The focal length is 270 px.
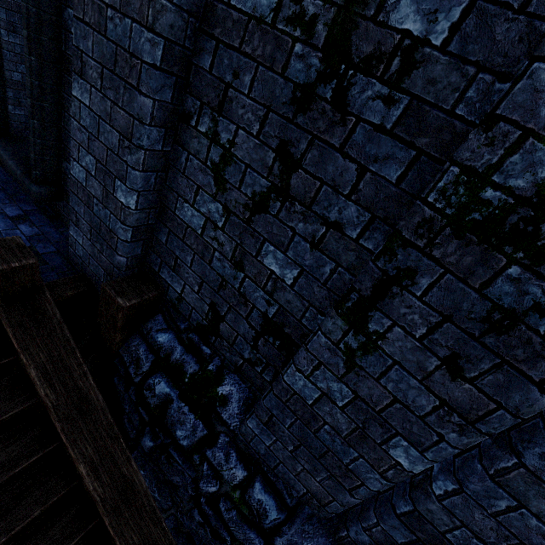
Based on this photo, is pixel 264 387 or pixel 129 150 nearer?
pixel 129 150

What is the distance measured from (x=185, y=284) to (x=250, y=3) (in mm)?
2214

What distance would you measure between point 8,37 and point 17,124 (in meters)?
1.01

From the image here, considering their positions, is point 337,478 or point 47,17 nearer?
point 337,478

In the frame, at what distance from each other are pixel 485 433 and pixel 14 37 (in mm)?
5855

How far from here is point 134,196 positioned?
2.38m

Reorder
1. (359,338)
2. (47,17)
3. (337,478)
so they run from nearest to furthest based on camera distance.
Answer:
(359,338)
(337,478)
(47,17)

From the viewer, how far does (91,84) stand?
7.29 feet

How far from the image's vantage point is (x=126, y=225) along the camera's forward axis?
8.36 ft

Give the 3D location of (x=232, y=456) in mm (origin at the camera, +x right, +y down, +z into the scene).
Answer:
(-359, 1673, 2473)

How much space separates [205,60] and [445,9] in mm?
1473

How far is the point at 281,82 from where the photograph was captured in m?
1.69

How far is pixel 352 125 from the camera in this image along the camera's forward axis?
1.54 meters

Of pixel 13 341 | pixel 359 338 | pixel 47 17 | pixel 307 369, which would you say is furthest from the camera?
pixel 47 17

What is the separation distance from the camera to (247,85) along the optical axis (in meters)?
1.81

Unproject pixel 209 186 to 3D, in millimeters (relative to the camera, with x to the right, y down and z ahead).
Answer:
(-512, -707, 2230)

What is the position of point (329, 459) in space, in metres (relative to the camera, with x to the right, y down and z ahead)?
(0.41, 1.35, 1.97)

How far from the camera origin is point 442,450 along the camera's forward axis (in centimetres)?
150

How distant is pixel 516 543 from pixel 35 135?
204 inches

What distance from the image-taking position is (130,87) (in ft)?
6.54

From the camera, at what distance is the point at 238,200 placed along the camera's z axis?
83.3 inches

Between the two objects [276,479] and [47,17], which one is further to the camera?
[47,17]

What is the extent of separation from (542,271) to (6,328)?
3.52 metres
